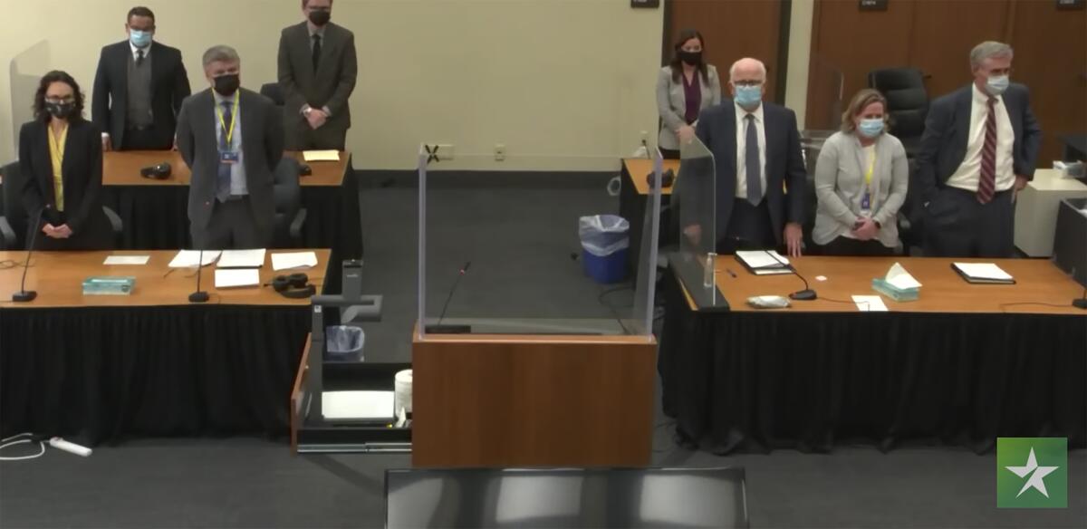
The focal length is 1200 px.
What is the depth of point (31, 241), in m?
4.605
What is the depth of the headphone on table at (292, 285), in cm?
471.1
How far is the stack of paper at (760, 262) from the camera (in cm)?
509.8
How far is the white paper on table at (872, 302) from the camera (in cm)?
467.6
